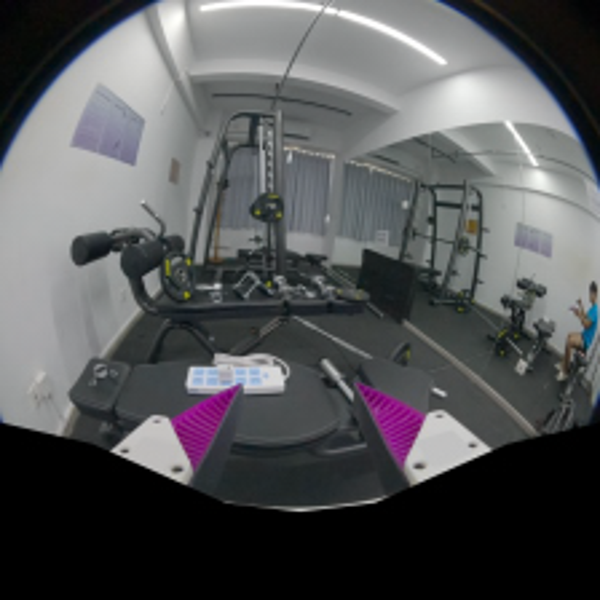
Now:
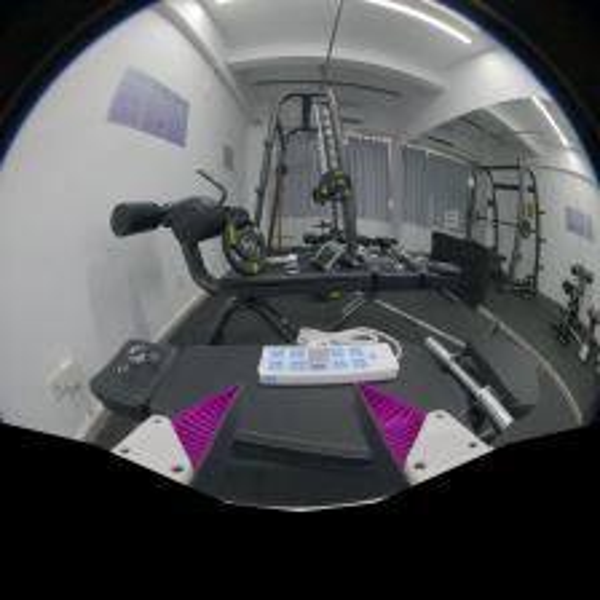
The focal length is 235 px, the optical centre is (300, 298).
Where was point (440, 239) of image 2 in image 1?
[370, 256]
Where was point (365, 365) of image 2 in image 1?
[259, 382]
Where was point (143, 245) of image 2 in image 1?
[94, 264]
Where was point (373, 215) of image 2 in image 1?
[309, 229]
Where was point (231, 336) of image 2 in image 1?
[169, 347]
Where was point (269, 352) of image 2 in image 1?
[193, 371]
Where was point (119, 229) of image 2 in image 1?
[78, 258]
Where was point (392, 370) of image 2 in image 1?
[280, 387]
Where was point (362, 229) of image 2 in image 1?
[295, 243]
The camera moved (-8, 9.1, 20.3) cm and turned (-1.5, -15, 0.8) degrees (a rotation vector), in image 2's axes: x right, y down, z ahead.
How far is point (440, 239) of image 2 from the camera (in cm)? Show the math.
In image 1: (370, 256)
Lens distortion: too large to triangulate
Depth ~ 269.7 cm
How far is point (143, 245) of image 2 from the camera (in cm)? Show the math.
In image 1: (94, 264)
Lens distortion: too large to triangulate
Depth ~ 119.6 cm
